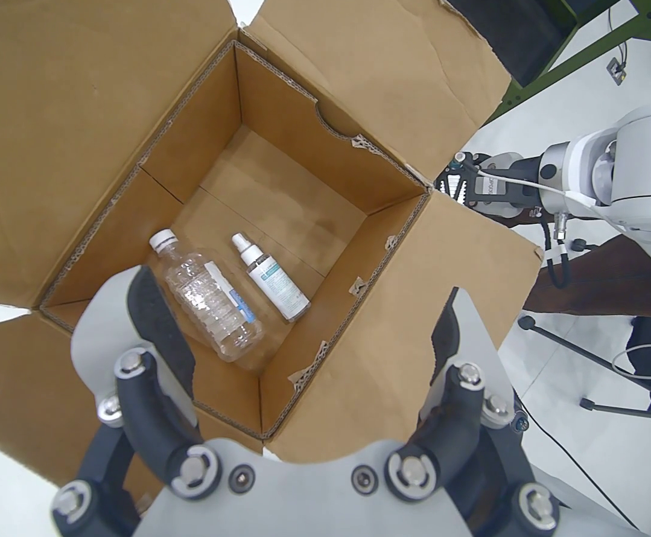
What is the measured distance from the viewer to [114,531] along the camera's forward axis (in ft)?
0.178

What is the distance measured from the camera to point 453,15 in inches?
8.36

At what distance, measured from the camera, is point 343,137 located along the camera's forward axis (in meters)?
0.307

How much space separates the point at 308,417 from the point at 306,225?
0.262 m

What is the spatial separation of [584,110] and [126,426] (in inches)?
81.37

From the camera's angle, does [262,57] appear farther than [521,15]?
No

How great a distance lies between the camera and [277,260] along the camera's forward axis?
0.416 metres

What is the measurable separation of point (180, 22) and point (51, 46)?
89mm

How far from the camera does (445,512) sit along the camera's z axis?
2.11 inches

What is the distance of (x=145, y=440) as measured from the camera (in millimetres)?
63

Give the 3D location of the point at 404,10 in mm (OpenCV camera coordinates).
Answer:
(61, -198, 219)

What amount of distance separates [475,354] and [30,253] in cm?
29.0

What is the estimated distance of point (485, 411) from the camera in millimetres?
81

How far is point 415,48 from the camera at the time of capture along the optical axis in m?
0.233

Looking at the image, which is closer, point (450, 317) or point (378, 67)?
point (450, 317)

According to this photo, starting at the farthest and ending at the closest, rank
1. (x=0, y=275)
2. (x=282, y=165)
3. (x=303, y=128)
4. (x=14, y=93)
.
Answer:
(x=282, y=165), (x=303, y=128), (x=0, y=275), (x=14, y=93)

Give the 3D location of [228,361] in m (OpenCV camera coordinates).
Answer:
(-0.123, 0.118, 0.355)

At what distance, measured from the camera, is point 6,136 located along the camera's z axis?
5.94 inches

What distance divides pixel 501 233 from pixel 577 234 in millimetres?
1515

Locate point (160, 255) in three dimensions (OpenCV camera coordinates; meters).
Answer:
(-0.205, -0.016, 0.344)

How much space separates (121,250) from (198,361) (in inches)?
5.79

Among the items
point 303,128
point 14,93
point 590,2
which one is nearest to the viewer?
point 14,93

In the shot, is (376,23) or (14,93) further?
(376,23)
